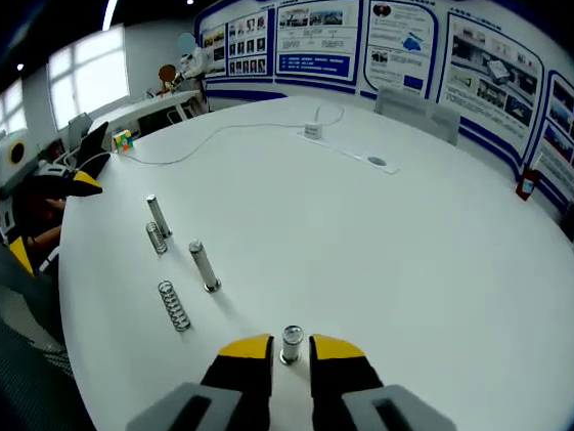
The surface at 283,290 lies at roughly 19 centimetres from the camera.
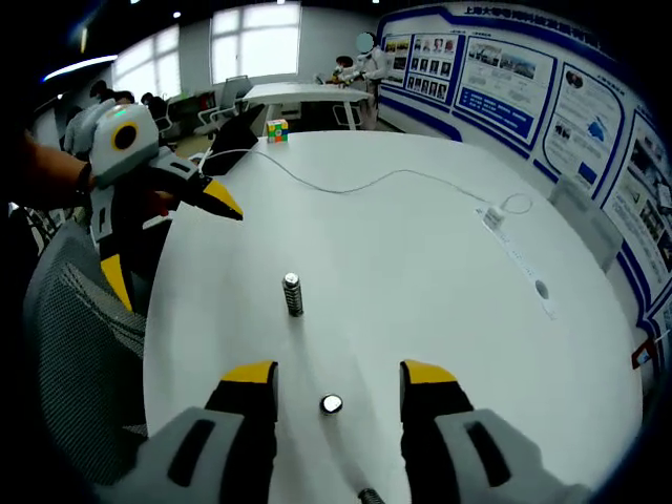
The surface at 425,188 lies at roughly 42 centimetres from the camera.
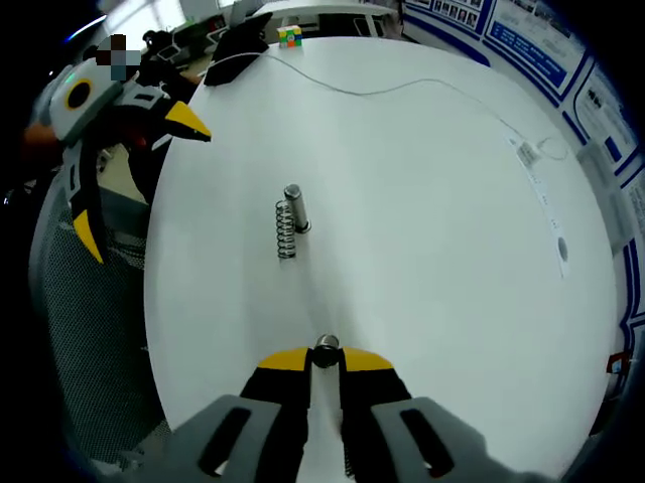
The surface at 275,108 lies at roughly 25 centimetres from the camera.
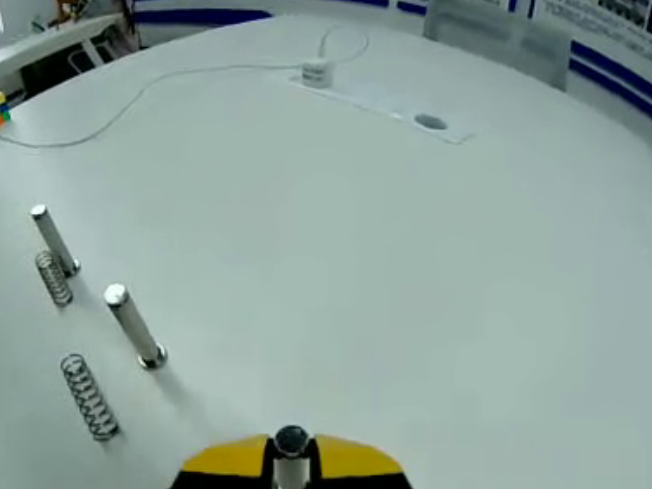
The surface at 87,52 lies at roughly 152 centimetres from the camera.
